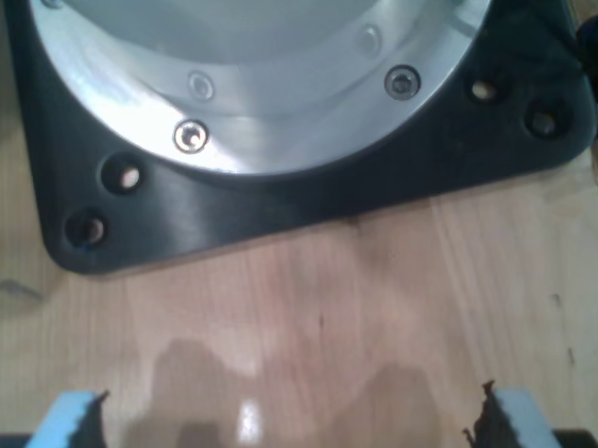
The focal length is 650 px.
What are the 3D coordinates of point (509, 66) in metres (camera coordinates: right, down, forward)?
(0.050, -0.038, 0.156)

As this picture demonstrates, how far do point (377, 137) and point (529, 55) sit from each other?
5.0 cm

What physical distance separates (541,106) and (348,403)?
0.297ft

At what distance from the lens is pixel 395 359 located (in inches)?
6.51

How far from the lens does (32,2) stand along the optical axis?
0.170 metres

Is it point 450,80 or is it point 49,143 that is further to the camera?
point 49,143

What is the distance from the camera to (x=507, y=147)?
0.165 m

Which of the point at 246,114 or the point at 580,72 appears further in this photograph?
the point at 580,72

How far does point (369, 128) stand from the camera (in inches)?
6.00

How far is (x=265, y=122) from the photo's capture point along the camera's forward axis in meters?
0.141

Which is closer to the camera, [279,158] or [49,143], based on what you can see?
[279,158]

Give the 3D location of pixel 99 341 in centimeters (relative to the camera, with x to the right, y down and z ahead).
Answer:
(-5.3, 3.1, 17.4)

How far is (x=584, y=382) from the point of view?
16.1cm

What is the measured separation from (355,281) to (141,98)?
0.071 meters

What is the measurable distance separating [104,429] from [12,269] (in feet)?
0.165

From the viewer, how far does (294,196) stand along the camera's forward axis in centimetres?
15.9

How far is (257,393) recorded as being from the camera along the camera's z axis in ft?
0.550

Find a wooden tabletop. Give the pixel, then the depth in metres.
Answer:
(327, 313), 0.168 metres
